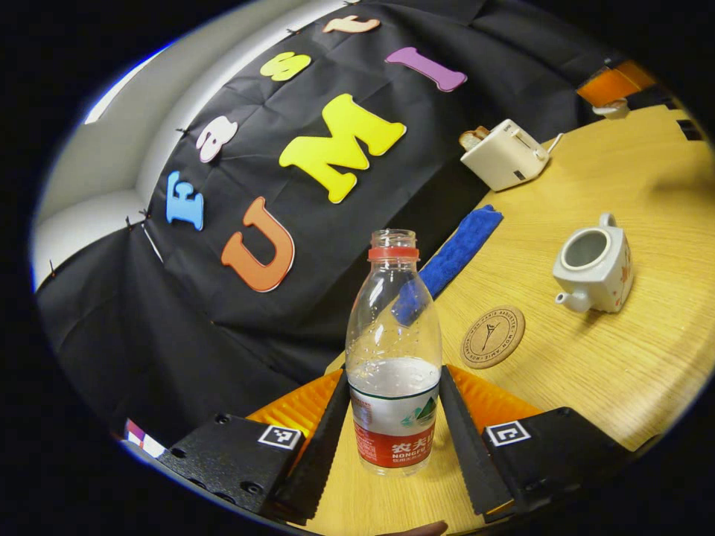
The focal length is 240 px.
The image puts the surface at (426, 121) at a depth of 546 mm.
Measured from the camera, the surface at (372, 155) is 599 mm away.
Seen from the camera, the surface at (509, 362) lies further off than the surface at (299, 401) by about 83 mm.
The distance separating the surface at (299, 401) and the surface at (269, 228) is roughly 693 mm.
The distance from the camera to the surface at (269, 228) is 707 mm.
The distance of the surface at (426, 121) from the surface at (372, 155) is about 203 mm.
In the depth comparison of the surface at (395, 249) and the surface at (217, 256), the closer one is the surface at (395, 249).
